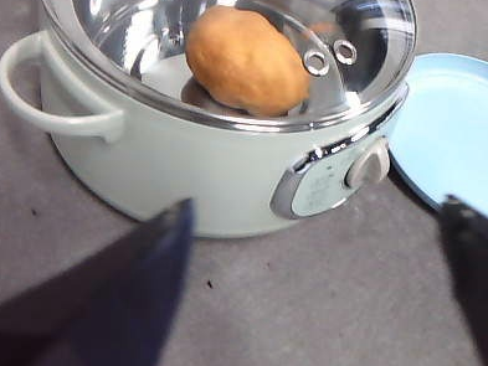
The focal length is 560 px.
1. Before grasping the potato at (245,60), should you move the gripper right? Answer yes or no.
no
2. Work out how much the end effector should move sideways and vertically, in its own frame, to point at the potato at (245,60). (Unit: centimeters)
Move the gripper 4.8 cm left and 3.2 cm down.
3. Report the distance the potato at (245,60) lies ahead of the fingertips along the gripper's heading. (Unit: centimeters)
Still 24.1 cm.
